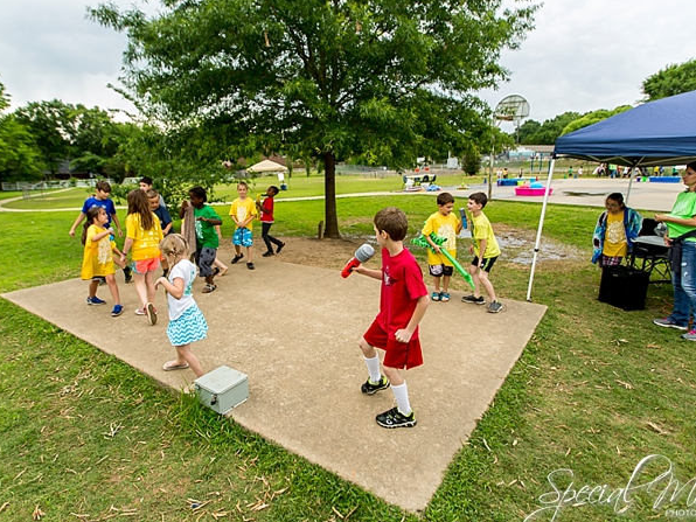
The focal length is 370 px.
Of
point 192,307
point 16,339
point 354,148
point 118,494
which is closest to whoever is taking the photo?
point 118,494

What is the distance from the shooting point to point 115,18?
7.27 meters

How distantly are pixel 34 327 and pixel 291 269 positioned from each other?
12.4ft

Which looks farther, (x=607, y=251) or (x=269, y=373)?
(x=607, y=251)

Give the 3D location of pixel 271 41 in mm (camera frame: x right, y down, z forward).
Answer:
(-1454, -4138, 6663)

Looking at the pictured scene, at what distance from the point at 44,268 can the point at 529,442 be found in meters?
8.62

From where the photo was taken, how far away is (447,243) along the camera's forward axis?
481 centimetres

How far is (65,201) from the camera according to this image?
78.3 feet

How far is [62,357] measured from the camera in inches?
143

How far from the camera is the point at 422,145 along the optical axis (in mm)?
7860

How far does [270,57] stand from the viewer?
23.7ft

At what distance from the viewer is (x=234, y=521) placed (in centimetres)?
203

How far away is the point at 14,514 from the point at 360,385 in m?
2.30

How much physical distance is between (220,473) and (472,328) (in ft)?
9.91

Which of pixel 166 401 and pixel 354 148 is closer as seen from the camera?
pixel 166 401

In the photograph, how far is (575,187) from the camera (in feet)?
84.9

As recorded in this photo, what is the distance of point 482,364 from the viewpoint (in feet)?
11.7

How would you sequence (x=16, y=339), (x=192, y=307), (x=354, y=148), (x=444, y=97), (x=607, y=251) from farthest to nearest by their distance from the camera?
(x=444, y=97) → (x=354, y=148) → (x=607, y=251) → (x=16, y=339) → (x=192, y=307)

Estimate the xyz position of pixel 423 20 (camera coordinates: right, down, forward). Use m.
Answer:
(1.46, -4.77, 7.21)

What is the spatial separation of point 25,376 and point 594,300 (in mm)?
6867

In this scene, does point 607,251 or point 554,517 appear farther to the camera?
point 607,251

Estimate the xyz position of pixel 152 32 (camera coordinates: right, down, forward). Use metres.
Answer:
(-3.57, -4.17, 6.28)

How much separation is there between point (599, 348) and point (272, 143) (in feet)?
20.5
